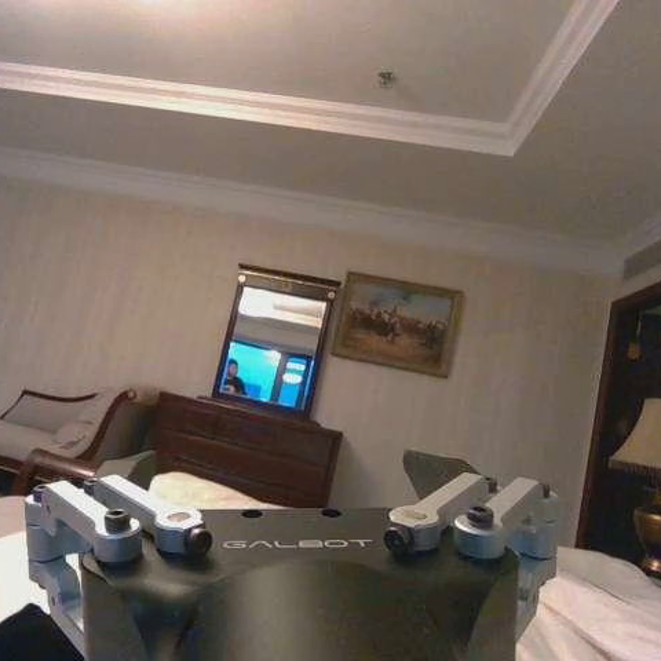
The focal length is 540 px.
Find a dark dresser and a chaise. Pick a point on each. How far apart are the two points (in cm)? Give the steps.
Dark dresser: at (274, 457), depth: about 319.7 cm
Chaise: at (51, 437), depth: about 351.8 cm
Gap across the image: about 143.4 cm
Depth gap = 351.8 - 319.7 = 32.1 cm
Total distance = sqrt(gap across the image^2 + depth gap^2) = sqrt(143.4^2 + 32.1^2) = 146.9 cm
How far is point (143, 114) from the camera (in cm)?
325.3
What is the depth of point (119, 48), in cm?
285.5
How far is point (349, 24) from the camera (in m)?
2.313
